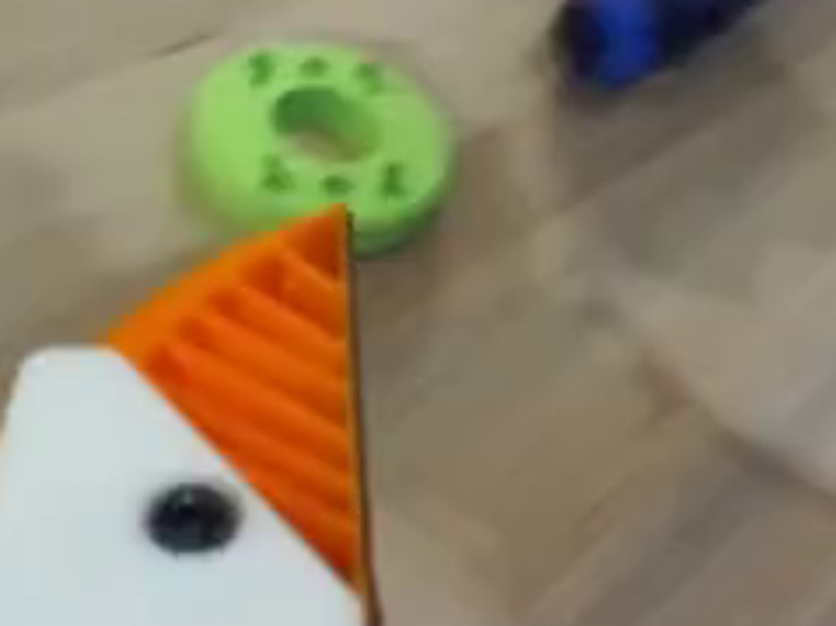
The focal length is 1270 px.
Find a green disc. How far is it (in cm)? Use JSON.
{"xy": [316, 131], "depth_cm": 44.8}
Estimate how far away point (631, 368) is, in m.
0.41
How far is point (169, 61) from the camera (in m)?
0.46
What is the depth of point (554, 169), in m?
0.47
